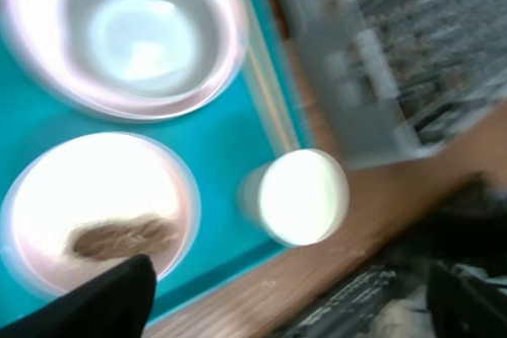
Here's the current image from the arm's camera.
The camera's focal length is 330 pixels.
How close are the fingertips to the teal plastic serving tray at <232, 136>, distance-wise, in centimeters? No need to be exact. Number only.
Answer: 27
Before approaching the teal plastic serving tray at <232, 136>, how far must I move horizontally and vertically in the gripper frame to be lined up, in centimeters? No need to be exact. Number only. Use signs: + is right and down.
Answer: (-6, 6)
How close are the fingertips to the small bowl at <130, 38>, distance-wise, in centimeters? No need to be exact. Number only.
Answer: 29
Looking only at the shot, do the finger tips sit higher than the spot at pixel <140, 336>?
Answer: yes
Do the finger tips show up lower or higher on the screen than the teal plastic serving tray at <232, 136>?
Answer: lower
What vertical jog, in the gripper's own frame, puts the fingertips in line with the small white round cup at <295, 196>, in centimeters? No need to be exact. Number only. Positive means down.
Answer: 9
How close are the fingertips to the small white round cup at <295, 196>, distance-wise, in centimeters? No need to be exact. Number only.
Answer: 20
